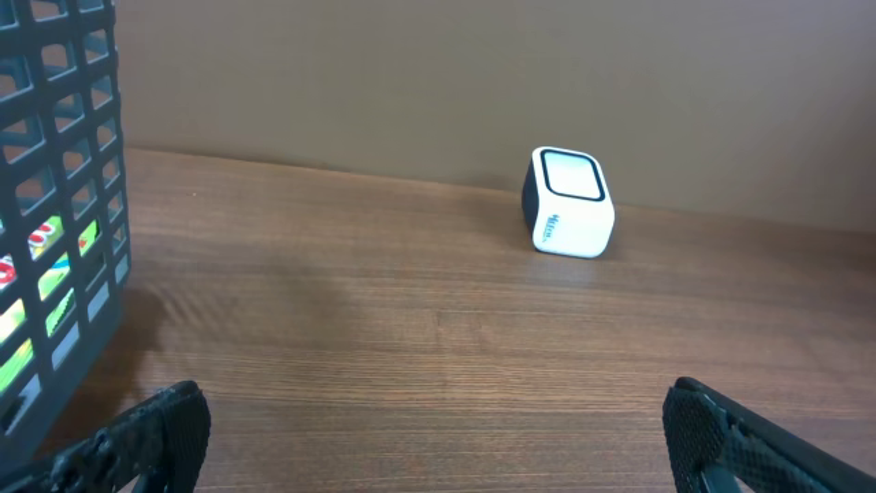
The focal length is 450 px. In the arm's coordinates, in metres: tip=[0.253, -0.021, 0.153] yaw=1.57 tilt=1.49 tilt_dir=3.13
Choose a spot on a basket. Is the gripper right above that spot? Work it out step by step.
Basket: at (65, 245)
Where the gripper would land: below the image
Error right in the image ≈ -0.184 m
Error up in the image ≈ 0.130 m
Image right, in the arm's axes = (cos(yaw), sin(yaw)) = (cos(1.57), sin(1.57)) = (0.001, 1.000)
Image up, in the arm's axes = (-sin(yaw), cos(yaw)) = (-1.000, 0.001)
Move = error right * image right + error up * image up = -0.184 * (0.001, 1.000) + 0.130 * (-1.000, 0.001) = (-0.130, -0.184) m
Goal = tip + move = (0.253, -0.021) + (-0.130, -0.184) = (0.123, -0.205) m
Length of the move = sqrt((-0.130)^2 + (-0.184)^2) = 0.225 m
Lined up (within 0.02 m)? 0.225 >= 0.02, so no
